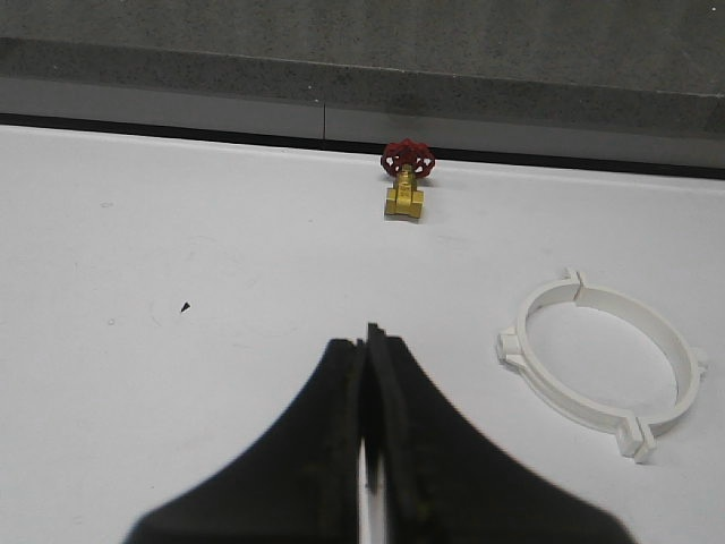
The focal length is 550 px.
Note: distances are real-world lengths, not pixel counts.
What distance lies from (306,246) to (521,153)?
259 mm

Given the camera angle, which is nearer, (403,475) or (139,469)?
(403,475)

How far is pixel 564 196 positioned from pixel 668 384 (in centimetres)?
21.4

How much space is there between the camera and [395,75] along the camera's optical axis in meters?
0.526

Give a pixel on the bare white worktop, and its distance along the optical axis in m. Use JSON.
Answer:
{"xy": [170, 261], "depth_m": 0.458}

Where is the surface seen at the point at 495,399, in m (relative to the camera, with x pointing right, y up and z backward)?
(0.090, -0.104, -0.379)

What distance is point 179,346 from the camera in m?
0.397

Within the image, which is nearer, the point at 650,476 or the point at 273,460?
the point at 273,460

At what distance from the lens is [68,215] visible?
491 mm

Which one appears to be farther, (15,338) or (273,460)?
(15,338)

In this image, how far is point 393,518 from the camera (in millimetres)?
66

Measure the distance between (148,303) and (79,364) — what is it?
64mm

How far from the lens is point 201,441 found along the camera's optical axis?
1.132ft

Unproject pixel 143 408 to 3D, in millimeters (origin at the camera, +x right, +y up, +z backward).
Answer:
(-141, -104, -359)

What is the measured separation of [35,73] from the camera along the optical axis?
551 millimetres

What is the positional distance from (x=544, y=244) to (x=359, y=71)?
23.4cm

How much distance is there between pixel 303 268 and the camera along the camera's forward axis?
1.512 feet

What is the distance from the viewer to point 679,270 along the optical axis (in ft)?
1.588
